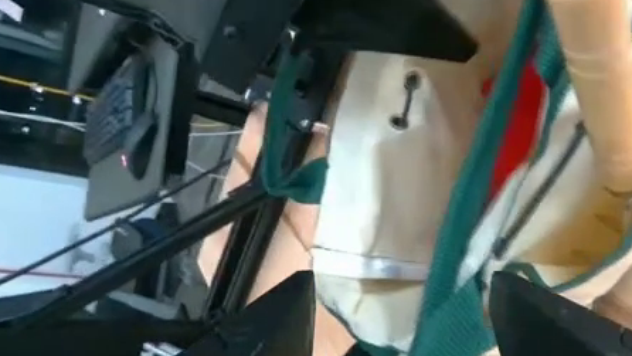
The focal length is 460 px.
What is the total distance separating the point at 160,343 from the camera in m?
0.557

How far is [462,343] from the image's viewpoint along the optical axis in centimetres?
15.8

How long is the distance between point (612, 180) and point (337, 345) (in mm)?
326

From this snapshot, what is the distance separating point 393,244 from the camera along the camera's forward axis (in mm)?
236

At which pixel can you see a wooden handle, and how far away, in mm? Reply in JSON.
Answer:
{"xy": [602, 88], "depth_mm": 119}

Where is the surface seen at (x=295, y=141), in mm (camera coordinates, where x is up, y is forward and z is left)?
(42, 541, 22)

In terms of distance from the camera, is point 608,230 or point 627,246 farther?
point 608,230

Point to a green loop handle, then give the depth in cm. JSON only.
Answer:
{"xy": [465, 294], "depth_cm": 15.9}

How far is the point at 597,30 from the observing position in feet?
0.347

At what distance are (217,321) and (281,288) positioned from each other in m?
0.553

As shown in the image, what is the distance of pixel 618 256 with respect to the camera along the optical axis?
0.154m

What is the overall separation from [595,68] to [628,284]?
17.4 cm

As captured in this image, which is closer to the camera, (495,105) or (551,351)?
(551,351)

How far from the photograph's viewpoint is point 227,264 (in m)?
0.619

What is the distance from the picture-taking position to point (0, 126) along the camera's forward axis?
9.855ft

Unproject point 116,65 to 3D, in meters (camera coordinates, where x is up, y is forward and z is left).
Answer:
(0.244, 1.079, 0.433)

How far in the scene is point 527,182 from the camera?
16.7 centimetres

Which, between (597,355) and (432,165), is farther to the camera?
(432,165)

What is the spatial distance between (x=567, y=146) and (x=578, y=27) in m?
0.069
